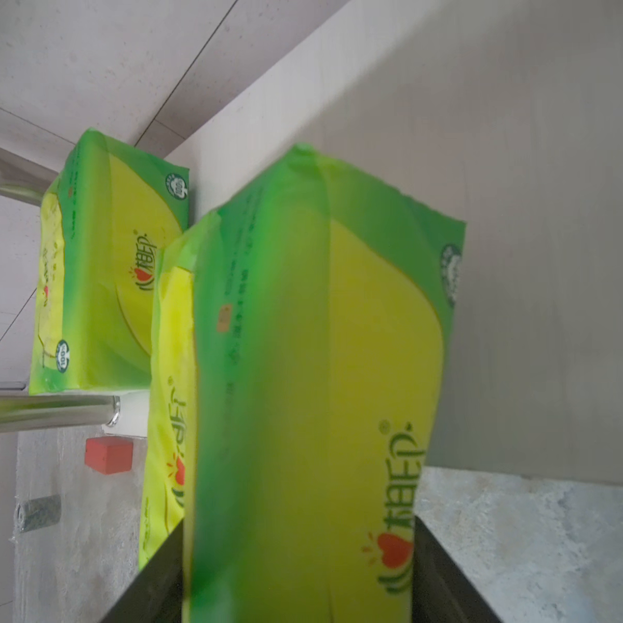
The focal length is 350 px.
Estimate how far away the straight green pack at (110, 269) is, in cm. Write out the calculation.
Physical size ≈ 13.2 cm
Edges: (102, 390), (119, 141)
Size in the image = √((119 - 102)² + (390 - 141)²) = 250 px
Distance = focal length · physical size / size in the image = 350 · 13.2 / 250 = 18.5 cm
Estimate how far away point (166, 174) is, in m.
0.22
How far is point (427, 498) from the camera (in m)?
0.19
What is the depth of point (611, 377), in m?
0.10
